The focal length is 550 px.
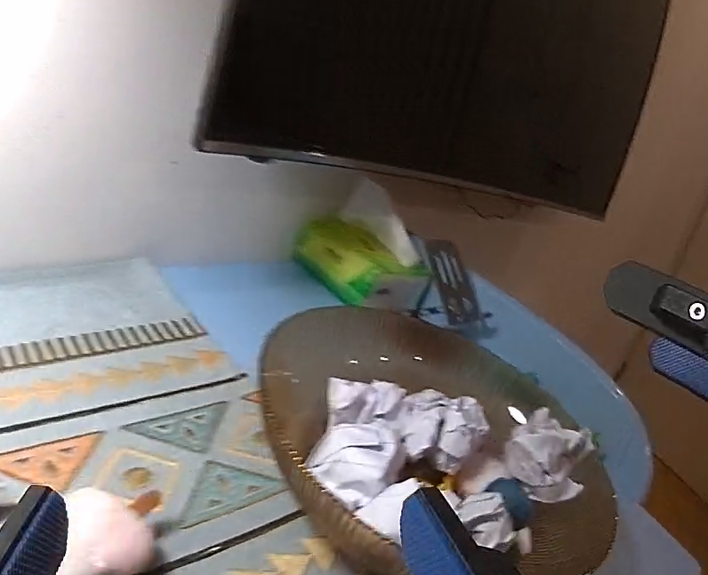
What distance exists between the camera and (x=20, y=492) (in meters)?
0.238

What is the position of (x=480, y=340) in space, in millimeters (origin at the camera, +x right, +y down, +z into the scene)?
(140, 55, 587)

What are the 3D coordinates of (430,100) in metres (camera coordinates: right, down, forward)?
(0.081, -0.182, 0.514)

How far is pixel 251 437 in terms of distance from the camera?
35.4 centimetres

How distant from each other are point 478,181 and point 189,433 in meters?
0.459

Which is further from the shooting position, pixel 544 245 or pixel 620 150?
pixel 544 245

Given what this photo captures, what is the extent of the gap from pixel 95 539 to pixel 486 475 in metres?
0.257

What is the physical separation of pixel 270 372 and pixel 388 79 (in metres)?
0.290

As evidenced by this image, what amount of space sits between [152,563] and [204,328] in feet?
0.781

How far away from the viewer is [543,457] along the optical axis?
0.347m

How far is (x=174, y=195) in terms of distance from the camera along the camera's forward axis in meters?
0.492

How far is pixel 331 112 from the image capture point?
0.438m

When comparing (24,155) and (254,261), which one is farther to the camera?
(254,261)

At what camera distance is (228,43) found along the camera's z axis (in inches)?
13.63

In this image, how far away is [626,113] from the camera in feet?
2.931

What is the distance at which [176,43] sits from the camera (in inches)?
16.44

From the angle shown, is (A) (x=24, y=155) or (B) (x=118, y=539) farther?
(A) (x=24, y=155)
